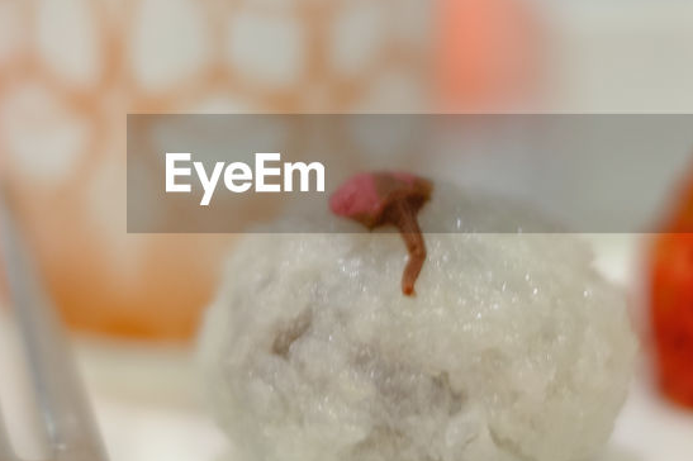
Operator: Please estimate how far the white rice dessert ball near (414, 360) lies from the blurred white container near (672, 36). Reply in plain English.
Robot: It's about 11.8 centimetres.
Operator: Pick the farther one: the blurred white container near (672, 36) or the white rice dessert ball. Reply in plain English.
Robot: Probably the blurred white container.
